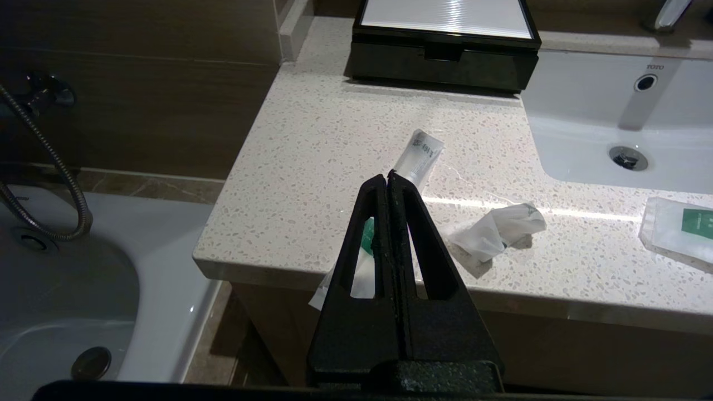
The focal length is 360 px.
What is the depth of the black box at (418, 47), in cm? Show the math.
Actual span ≈ 21.1 cm
Opposite edges: (351, 47), (540, 47)
Span in pixels = 540 - 351 = 189 px
Distance = focal length · actual span / span in pixels = 360 · 21.1 / 189 = 40.2 cm
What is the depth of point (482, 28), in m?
0.414
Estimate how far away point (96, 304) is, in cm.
83.3
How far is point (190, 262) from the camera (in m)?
0.554
